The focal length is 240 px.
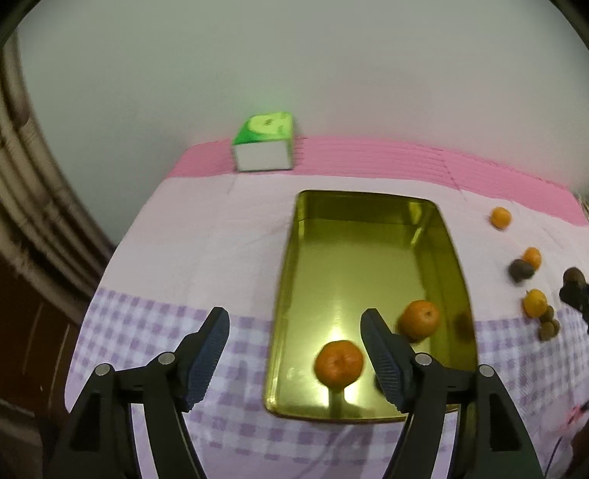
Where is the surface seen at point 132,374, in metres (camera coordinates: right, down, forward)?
(-0.059, 0.048, 0.060)

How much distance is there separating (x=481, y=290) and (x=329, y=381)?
8.63 inches

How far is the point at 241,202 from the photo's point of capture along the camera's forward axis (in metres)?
0.345

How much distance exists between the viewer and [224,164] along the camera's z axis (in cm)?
42.5

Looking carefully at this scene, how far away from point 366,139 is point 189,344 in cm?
49.4

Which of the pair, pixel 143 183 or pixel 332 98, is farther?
pixel 143 183

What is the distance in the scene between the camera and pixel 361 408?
0.531 ft

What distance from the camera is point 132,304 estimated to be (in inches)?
9.38

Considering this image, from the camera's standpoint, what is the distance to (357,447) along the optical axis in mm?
139

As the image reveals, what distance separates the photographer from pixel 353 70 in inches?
13.89

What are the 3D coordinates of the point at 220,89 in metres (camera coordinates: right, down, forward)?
(-0.152, -0.311, 0.402)

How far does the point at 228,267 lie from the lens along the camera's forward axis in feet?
0.877

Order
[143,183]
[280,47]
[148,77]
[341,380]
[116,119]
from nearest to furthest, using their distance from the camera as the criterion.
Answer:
[341,380], [280,47], [148,77], [116,119], [143,183]

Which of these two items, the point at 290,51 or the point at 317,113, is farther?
the point at 317,113

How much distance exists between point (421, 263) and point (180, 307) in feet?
0.933

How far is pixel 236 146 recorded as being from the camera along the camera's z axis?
361 mm

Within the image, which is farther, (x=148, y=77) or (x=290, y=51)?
(x=148, y=77)

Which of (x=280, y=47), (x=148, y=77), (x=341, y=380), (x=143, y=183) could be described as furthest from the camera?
(x=143, y=183)

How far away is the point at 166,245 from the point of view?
298mm

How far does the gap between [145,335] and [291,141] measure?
354mm

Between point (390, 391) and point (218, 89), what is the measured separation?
0.530 meters

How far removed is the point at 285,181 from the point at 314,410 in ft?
1.049

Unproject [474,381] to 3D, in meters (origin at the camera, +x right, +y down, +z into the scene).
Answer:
(0.064, 0.049, 0.054)
